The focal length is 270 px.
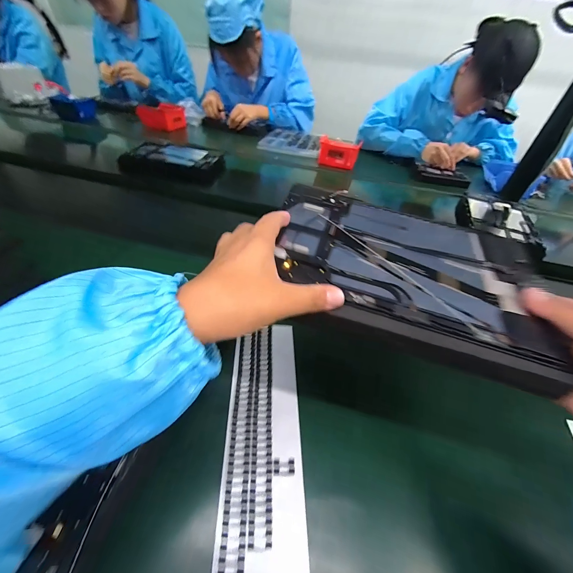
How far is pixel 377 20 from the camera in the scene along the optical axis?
4.403 ft

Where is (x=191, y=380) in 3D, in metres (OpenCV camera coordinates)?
(-0.051, 0.051, 0.145)

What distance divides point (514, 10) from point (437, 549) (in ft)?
5.998

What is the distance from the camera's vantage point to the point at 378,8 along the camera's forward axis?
4.298 ft

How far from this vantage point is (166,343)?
0.130 metres

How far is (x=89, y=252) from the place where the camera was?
1770 millimetres

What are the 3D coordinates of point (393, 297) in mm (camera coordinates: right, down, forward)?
(81, 8, 203)

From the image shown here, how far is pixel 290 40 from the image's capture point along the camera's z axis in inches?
40.81

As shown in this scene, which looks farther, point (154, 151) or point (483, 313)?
point (154, 151)

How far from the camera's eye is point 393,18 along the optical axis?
1.310 meters

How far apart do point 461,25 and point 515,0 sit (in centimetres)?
18.6

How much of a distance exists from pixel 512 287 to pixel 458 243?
66 mm

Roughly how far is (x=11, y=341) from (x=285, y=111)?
1208mm

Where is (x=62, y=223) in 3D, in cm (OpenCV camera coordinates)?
(-128.9, -36.3, 154.2)

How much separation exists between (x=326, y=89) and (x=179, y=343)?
202.4 centimetres

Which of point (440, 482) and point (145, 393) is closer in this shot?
point (145, 393)

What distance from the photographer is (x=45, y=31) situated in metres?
1.253

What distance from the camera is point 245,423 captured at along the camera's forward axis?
0.278 metres

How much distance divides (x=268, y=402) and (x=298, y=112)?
45.66 inches

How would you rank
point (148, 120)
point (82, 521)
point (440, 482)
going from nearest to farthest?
point (82, 521)
point (440, 482)
point (148, 120)

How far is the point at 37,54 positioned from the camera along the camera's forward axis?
4.149 ft

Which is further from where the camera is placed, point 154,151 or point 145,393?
point 154,151

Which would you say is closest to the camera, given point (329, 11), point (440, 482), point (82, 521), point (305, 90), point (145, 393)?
point (145, 393)
